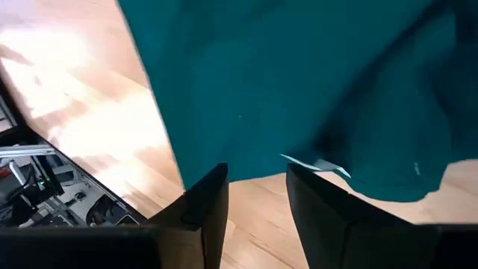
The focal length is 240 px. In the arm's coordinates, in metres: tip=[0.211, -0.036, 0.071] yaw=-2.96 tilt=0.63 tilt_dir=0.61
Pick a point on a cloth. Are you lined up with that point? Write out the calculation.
Cloth: at (294, 78)
Going straight down, the gripper lands at: (313, 111)
Gap right in the picture ≈ -0.015 m
Gap up in the picture ≈ 0.018 m
Picture right, in the arm's axes = (cos(yaw), sin(yaw)) = (cos(-2.96), sin(-2.96)) = (-0.984, -0.181)
Picture up, in the arm's axes = (-sin(yaw), cos(yaw)) = (0.181, -0.984)
Move = gap right · picture right + gap up · picture up = -0.015 · (-0.984, -0.181) + 0.018 · (0.181, -0.984) = (0.018, -0.015) m
Goal = tip + move = (0.211, -0.036) + (0.018, -0.015) = (0.229, -0.051) m
Distance to move = √(0.018² + (-0.015)²) = 0.023 m
Lined up (within 0.02 m)? 0.023 ≥ 0.02, so no
